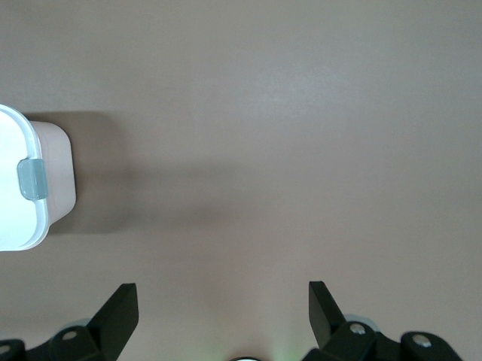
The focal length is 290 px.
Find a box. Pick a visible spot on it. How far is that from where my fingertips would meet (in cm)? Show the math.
Where the fingertips would meet: at (223, 287), depth ~ 16.4 cm
Box: at (61, 168), depth ~ 54.0 cm
Ahead = object depth - fingertip depth = 54.0 - 16.4 = 37.6 cm
Right of the fingertips ~ -32.8 cm
Down from the fingertips ~ -8.5 cm
Straight-line distance = sqrt(ahead**2 + right**2 + down**2) = sqrt(37.6**2 + (-32.8)**2 + (-8.5)**2) = 50.6 cm
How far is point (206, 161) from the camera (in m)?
0.598
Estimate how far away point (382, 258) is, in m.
0.632
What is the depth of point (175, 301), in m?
0.660
